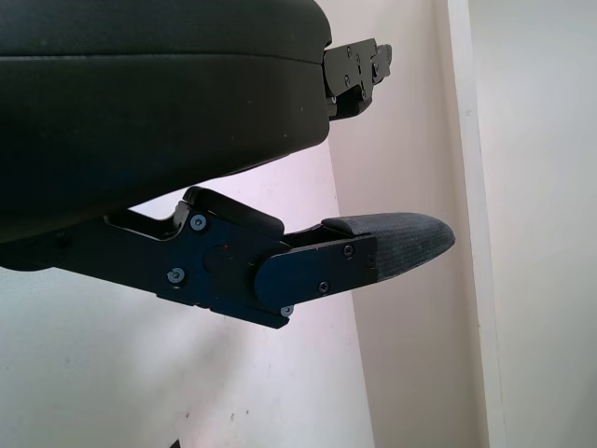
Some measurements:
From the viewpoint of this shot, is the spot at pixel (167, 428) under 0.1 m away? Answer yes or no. No
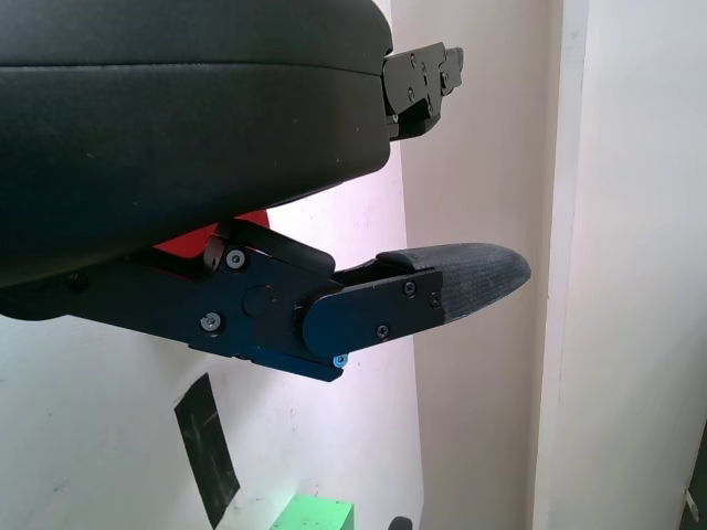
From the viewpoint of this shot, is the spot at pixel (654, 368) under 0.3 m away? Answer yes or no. No
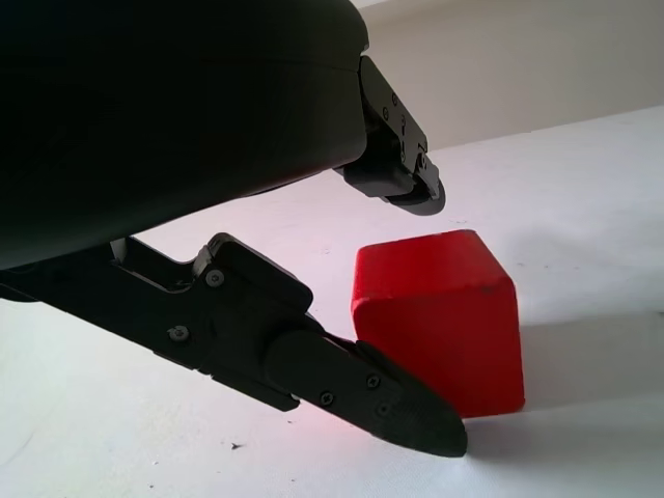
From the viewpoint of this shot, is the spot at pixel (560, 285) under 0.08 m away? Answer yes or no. No
